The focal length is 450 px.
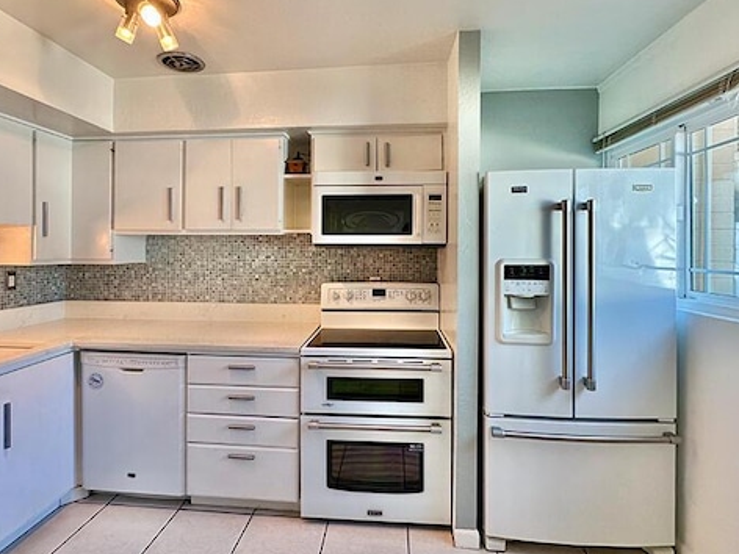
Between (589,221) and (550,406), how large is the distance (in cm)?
85

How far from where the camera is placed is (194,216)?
273 centimetres

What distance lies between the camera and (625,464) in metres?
2.15

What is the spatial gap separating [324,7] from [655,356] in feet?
6.90

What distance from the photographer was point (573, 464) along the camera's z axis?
2.17 meters

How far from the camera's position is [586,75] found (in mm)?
2658

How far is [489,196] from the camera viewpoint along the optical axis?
2115 millimetres

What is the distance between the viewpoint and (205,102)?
2.56 m

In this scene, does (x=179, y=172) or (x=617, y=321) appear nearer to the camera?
(x=617, y=321)

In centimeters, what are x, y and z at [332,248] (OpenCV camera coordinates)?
(-25, -20, 301)

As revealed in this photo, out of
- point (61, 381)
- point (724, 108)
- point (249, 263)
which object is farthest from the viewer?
point (249, 263)

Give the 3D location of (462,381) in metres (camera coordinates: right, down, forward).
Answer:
(0.44, 0.49, 2.24)

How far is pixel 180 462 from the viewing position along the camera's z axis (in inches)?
96.3

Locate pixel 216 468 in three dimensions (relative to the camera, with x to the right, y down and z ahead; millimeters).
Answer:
(-801, 988, 2435)

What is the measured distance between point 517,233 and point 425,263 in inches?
36.7

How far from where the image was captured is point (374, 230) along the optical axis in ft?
8.44

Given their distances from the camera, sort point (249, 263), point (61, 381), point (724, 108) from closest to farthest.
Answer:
point (724, 108) → point (61, 381) → point (249, 263)

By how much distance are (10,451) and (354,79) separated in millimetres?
2475

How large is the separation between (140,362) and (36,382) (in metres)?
0.46

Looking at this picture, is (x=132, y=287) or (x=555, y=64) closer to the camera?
(x=555, y=64)

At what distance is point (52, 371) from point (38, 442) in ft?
1.07

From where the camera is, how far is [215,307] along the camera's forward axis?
3063mm

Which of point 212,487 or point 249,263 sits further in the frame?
point 249,263
